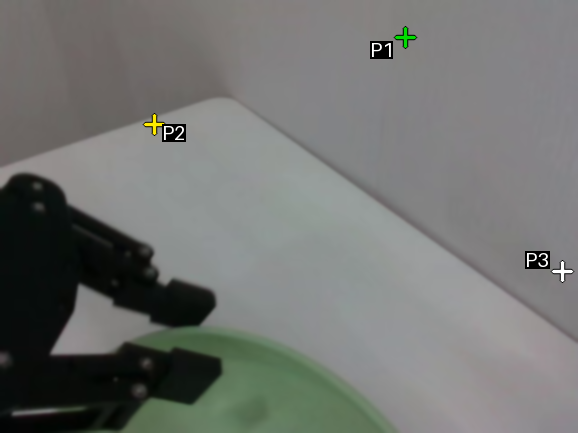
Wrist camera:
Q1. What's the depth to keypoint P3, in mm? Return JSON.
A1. {"result_mm": 428}

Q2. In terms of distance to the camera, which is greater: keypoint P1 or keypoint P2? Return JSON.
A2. {"result": "keypoint P2"}

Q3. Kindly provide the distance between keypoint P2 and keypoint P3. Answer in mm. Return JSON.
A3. {"result_mm": 502}

